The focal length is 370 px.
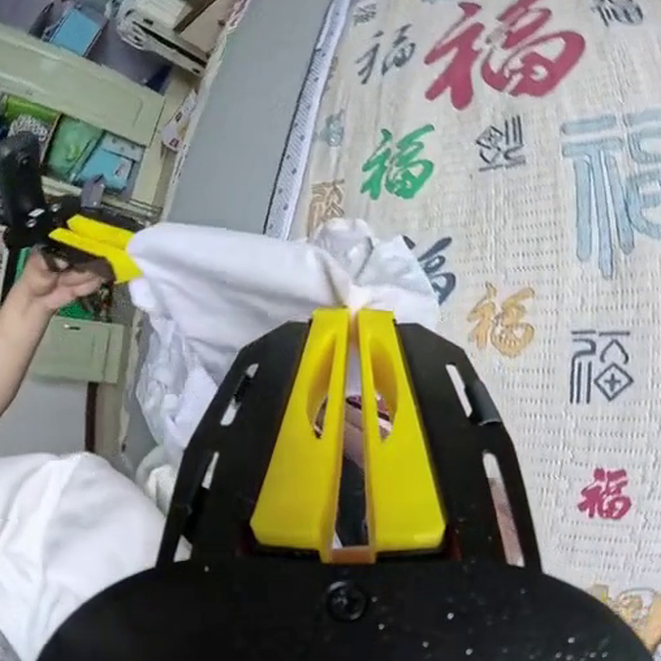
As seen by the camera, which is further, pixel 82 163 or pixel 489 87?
pixel 82 163

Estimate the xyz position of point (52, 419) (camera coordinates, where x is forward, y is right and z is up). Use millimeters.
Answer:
(2333, -2154, -702)

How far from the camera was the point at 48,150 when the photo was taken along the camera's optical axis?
1.63 meters

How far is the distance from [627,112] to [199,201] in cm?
72.9

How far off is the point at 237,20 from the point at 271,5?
0.20m

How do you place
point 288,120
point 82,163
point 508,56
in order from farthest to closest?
1. point 82,163
2. point 288,120
3. point 508,56

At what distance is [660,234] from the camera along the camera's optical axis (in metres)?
0.22

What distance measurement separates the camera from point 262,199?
558 mm

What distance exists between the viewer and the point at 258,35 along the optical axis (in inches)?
28.27

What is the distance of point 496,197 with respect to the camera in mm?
315

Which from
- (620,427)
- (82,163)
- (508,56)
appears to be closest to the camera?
(620,427)

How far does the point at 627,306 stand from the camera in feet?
0.76

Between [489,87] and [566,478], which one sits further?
[489,87]

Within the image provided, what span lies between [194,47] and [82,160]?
98.6cm

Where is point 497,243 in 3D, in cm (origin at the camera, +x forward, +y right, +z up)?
(31.1, 15.5, 8.0)

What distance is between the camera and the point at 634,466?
8.39 inches

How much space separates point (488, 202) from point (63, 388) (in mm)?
3075

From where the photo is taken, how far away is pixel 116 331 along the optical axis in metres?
2.14

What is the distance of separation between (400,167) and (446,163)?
60 mm

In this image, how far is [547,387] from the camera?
0.27m

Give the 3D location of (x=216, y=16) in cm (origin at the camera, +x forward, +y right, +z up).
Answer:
(115.3, -49.9, 130.6)

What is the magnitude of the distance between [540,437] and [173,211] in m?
0.85

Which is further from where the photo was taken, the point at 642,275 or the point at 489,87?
the point at 489,87
